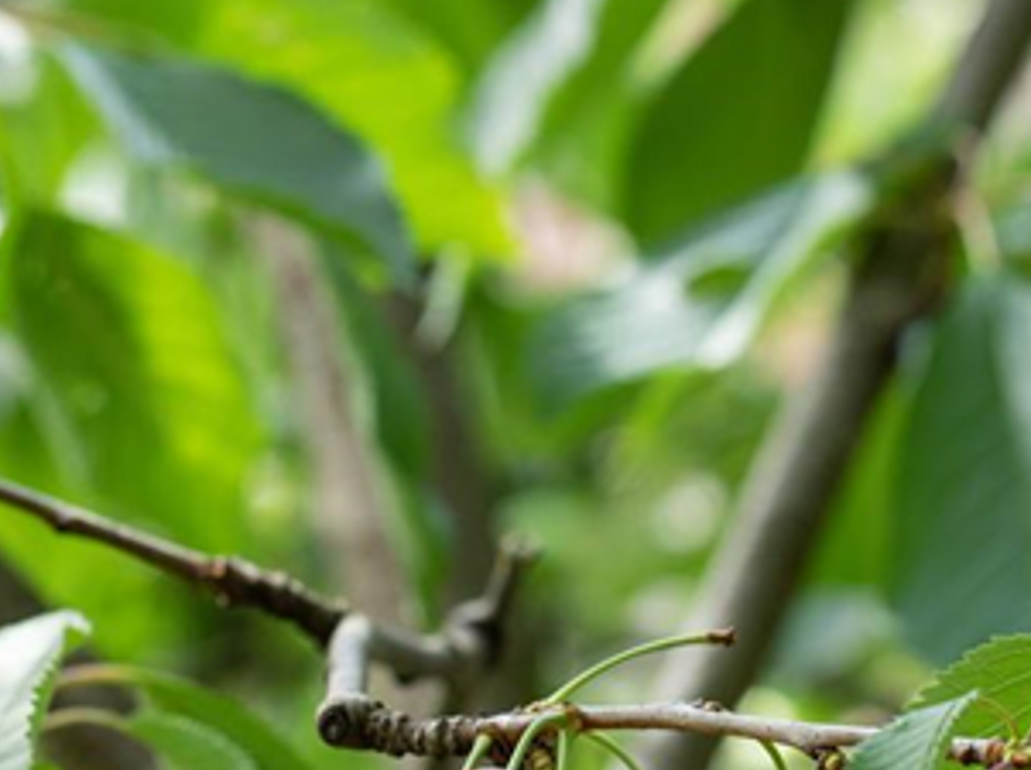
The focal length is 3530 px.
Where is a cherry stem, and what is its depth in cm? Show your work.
Location: (642, 651)
Opposite edges: (549, 696), (731, 627)
Apparent span = sqrt((731 - 549)**2 + (696 - 627)**2) = 195 px
True span ~ 2.8 cm
Depth = focal length * true span / apparent span = 3530 * 2.8 / 195 = 50.7 cm
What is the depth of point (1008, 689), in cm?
51.0
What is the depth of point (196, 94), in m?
0.793
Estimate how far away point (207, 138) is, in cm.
77.7
